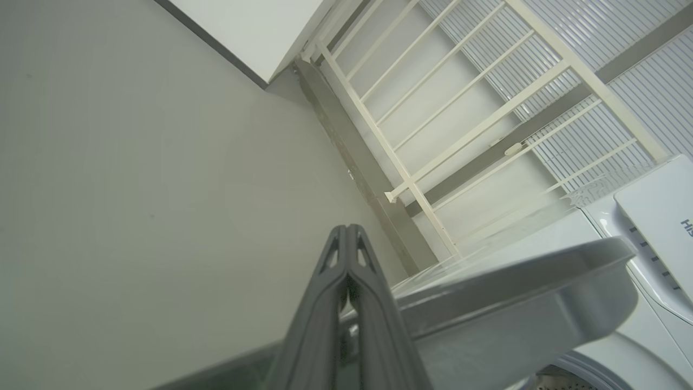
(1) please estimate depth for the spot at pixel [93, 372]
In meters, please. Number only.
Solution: 0.407
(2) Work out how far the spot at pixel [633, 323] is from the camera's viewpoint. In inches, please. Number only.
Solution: 12.2
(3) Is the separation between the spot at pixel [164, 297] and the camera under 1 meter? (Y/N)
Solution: Y
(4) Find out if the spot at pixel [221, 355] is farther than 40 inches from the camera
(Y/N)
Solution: N
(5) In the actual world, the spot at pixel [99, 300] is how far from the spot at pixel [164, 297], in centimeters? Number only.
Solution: 11.0
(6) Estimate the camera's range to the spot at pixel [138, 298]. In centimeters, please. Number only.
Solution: 50.6
